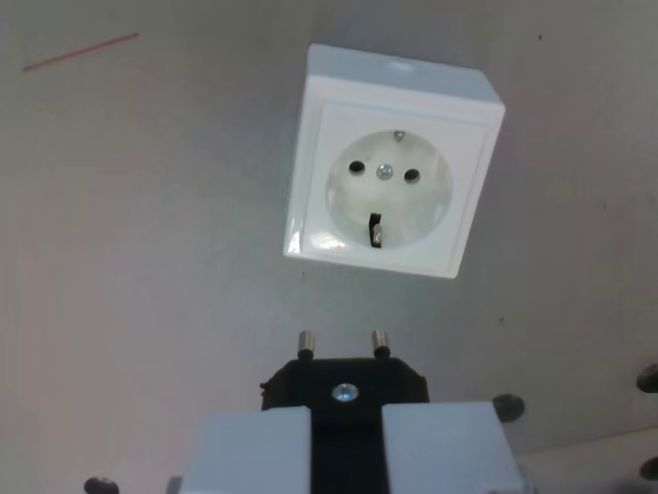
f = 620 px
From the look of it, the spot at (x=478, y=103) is 18.4 cm from the camera.
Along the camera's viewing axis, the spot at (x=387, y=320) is 27.4 cm out.
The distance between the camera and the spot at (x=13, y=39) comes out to 22.1 cm.
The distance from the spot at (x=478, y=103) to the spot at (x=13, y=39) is 16.2 cm.
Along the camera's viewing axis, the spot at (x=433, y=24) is 21.9 cm out.
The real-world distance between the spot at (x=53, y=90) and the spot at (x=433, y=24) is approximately 13.8 cm.
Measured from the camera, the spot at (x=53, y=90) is 22.9 cm away.
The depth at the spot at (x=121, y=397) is 29.5 cm.
